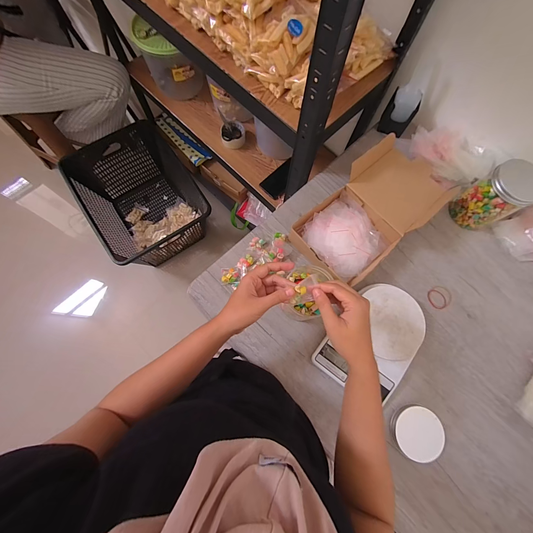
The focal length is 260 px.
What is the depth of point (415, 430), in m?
0.465
